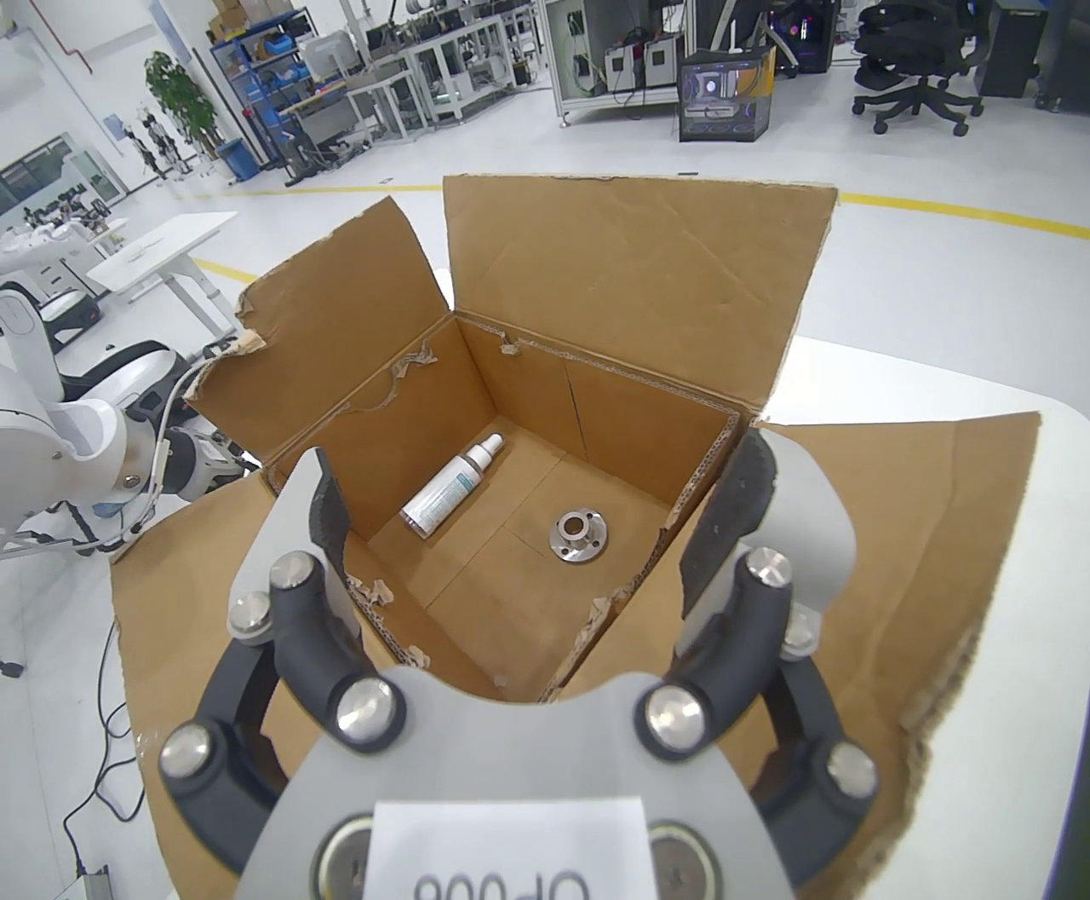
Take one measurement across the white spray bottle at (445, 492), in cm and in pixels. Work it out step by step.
True span ≈ 13.8 cm
Edge pixels: (411, 527), (502, 436)
Span in pixels = √((502 − 411)² + (527 − 436)²) = 129 px
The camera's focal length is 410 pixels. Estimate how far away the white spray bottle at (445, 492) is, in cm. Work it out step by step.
Distance from the camera = focal length × true span / span in pixels = 410 × 13.8 / 129 = 43.9 cm
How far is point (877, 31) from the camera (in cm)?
212.6
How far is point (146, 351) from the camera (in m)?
1.834
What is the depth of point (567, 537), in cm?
37.3
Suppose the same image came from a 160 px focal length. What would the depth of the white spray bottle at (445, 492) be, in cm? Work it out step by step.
Distance from the camera = focal length × true span / span in pixels = 160 × 13.8 / 129 = 17.1 cm
